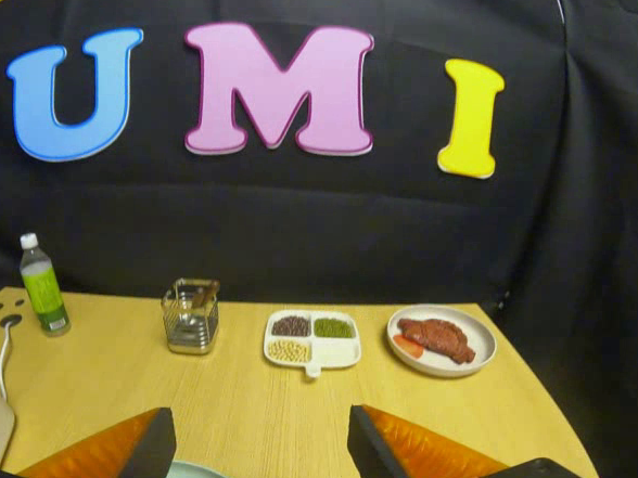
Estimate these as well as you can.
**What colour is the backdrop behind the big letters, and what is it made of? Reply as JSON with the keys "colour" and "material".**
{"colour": "black", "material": "fabric"}

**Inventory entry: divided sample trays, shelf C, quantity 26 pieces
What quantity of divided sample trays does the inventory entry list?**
The entry lists 26 pieces.

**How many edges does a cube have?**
A cube has 12 edges.

**depth from camera for the green bottle near (41, 287)
Reply in plain English.**
18.7 inches.

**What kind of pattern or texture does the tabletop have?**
Light wood grain

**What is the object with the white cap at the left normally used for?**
Holding a drink

